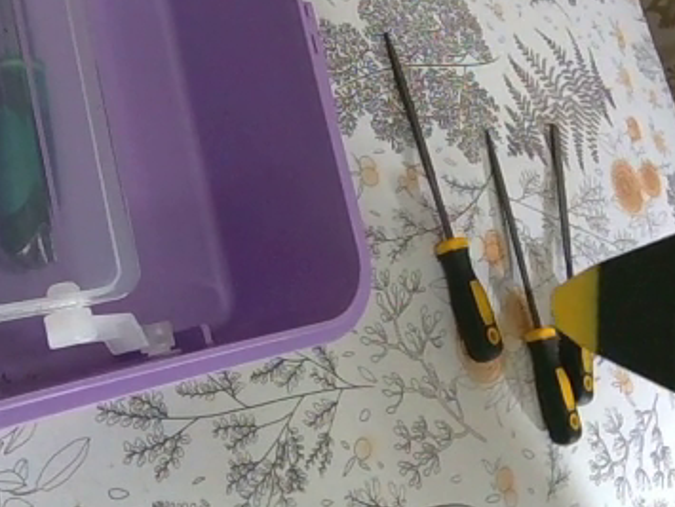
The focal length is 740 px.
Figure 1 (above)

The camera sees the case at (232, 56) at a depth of 26.3 cm.
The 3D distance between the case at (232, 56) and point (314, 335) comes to 11.2 cm.
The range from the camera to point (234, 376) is 27.5 cm.
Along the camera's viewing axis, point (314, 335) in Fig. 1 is 21.1 cm out.
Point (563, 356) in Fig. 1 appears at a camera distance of 40.6 cm.
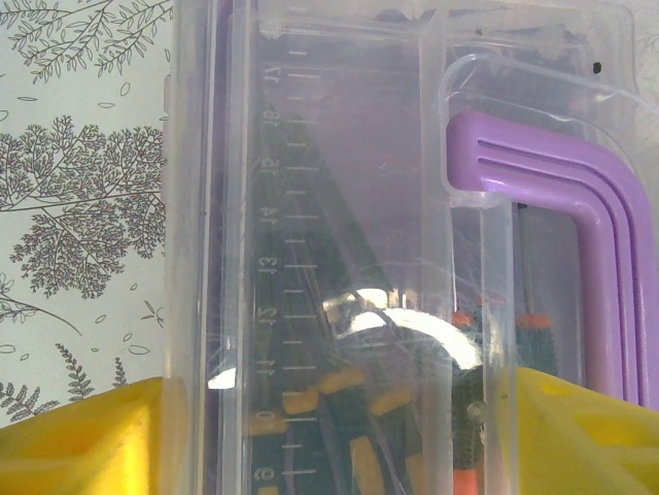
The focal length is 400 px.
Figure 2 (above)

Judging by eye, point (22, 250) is 19.1 cm from the camera.
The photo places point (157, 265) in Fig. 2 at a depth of 19.8 cm.
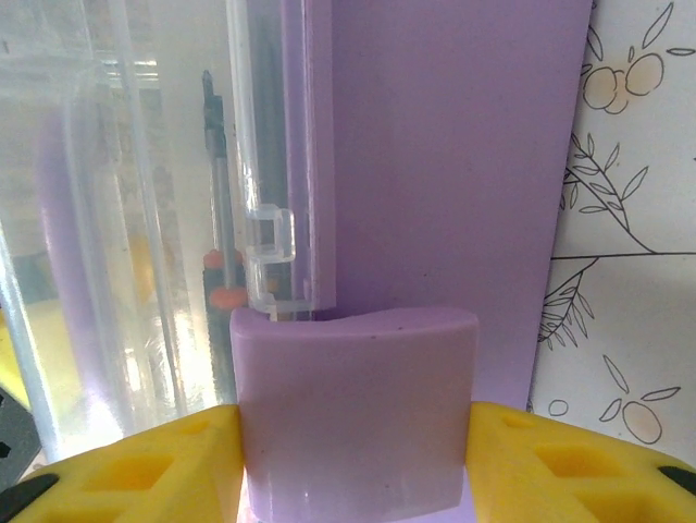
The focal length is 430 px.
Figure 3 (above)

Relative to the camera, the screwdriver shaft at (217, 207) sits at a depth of 9.1 cm.
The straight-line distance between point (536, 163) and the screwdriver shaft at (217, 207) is 7.3 cm.
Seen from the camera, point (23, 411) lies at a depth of 12.0 cm.
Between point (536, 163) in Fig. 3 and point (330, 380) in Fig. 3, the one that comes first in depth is point (330, 380) in Fig. 3.
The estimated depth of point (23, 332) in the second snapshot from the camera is 18.9 cm.
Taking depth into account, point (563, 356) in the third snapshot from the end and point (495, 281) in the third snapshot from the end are 5.9 cm apart.
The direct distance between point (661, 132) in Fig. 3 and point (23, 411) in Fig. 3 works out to 17.5 cm.
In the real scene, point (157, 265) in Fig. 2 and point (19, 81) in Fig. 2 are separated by 11.3 cm, point to point.
